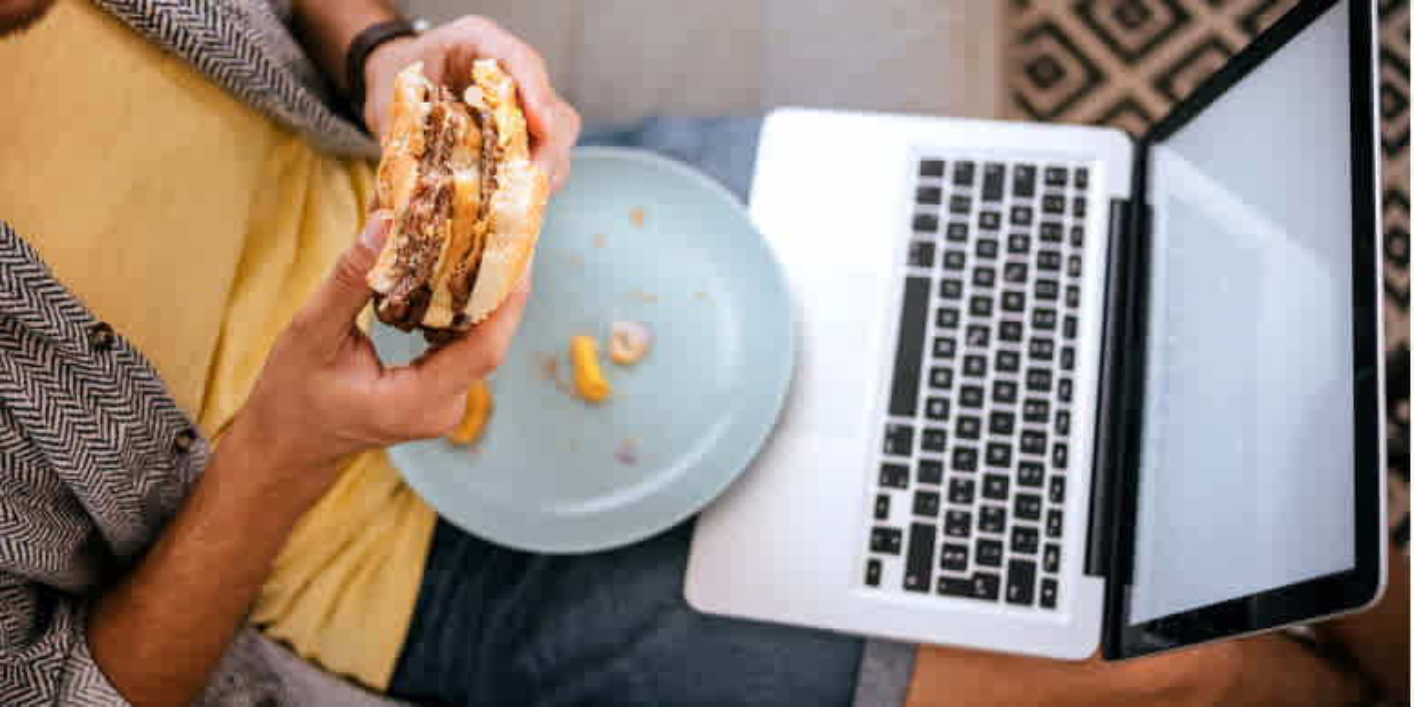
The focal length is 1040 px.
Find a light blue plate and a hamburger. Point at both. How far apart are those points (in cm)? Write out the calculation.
Light blue plate: at (647, 400), depth ≈ 63.3 cm
Hamburger: at (455, 201), depth ≈ 47.5 cm
Difference across the image ≈ 12.5 cm
Depth difference = 63.3 - 47.5 = 15.8 cm
Total distance = sqrt(difference across the image^2 + depth difference^2) = sqrt(12.5^2 + 15.8^2) = 20.1 cm
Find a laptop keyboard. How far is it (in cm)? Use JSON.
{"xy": [983, 386], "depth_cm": 64.1}
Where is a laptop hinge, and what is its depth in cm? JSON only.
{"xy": [1107, 393], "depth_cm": 62.5}
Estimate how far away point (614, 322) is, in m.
0.646
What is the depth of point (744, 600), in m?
0.629
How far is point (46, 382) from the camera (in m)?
0.520
